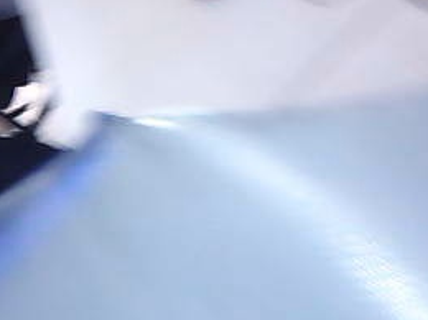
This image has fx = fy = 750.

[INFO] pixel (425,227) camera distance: 15.4 inches.
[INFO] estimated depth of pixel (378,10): 20.3 inches.
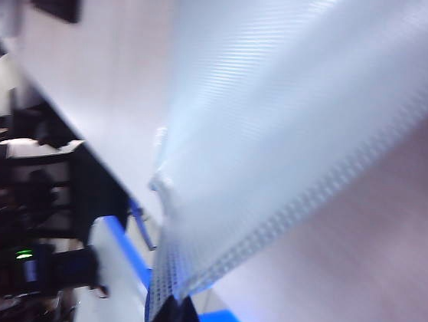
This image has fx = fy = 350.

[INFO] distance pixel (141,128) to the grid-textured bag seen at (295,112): 10.3 inches.
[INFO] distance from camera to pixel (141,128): 17.9 inches.
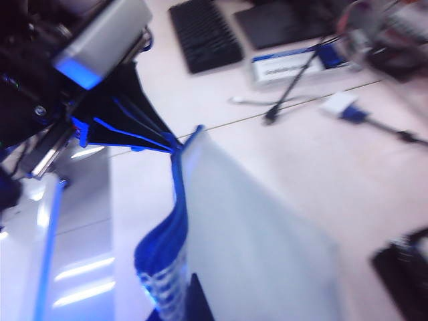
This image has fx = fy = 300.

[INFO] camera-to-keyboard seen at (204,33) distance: 30.4 inches.
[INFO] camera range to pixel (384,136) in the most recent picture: 20.0 inches.
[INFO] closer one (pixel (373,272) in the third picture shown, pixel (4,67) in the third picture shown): Pixel (4,67) in the third picture shown.
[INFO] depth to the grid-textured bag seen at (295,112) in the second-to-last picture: 9.6 inches.
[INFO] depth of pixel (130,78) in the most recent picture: 10.0 inches.
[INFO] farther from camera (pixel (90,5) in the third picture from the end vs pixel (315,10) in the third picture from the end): Pixel (90,5) in the third picture from the end.
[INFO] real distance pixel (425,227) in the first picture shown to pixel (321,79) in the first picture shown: 6.2 inches.
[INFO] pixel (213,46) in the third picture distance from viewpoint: 28.5 inches.
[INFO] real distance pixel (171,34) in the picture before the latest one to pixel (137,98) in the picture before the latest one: 4.2 inches.
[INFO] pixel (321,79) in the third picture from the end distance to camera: 20.3 inches.
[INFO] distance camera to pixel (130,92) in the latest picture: 10.1 inches.
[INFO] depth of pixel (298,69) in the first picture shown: 21.2 inches.
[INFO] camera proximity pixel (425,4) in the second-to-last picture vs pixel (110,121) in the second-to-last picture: Pixel (425,4) in the second-to-last picture.
